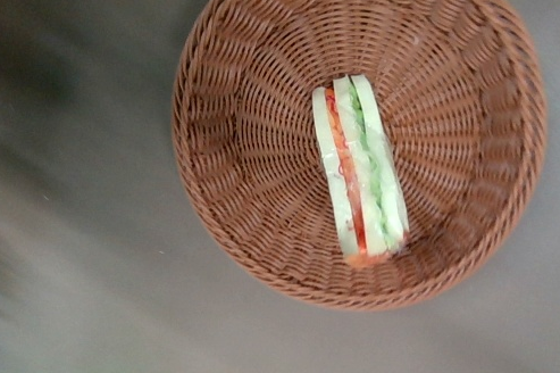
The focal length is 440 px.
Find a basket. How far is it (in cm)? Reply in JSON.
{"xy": [244, 122], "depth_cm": 39.1}
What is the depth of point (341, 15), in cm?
34.7
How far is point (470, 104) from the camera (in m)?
0.357
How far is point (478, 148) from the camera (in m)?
0.370
